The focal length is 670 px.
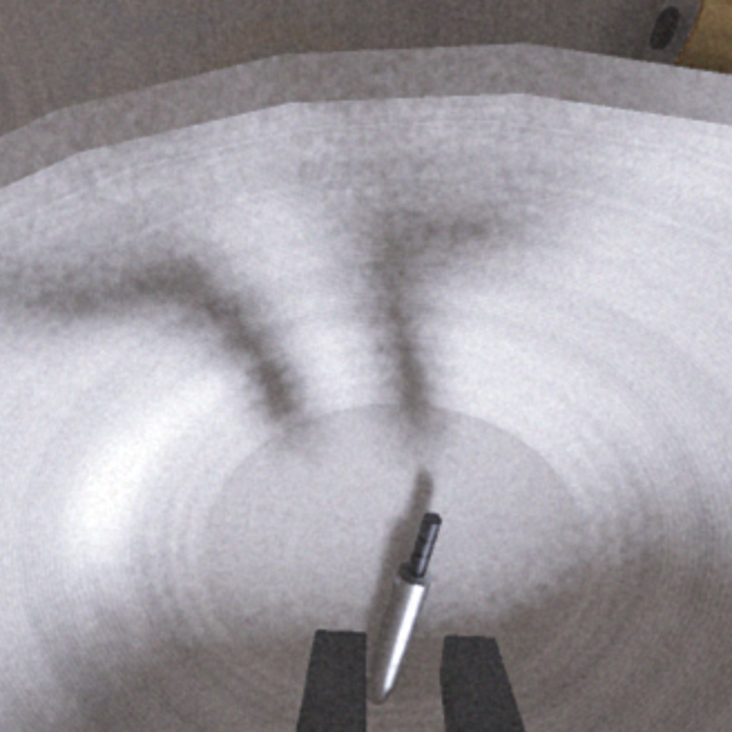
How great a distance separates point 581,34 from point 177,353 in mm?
73

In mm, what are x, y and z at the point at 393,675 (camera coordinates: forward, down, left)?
(134, 63, -5)

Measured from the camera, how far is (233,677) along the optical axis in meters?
0.14

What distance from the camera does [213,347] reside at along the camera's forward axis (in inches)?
4.02

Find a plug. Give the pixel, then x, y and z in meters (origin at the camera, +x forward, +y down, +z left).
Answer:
(402,614), at (0.127, 0.048, -0.007)

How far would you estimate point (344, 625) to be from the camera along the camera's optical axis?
0.449ft

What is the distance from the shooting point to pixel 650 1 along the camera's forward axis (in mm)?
93

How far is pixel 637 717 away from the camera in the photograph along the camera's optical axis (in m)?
0.14

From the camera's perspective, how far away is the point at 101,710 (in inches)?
5.16

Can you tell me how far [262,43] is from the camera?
0.313 feet

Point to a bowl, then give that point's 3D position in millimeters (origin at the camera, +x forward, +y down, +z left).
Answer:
[248,458], at (120, 17, 21)

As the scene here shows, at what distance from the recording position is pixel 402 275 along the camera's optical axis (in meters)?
0.09

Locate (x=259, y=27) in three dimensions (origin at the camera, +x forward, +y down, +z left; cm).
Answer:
(9.4, -4.7, 1.5)
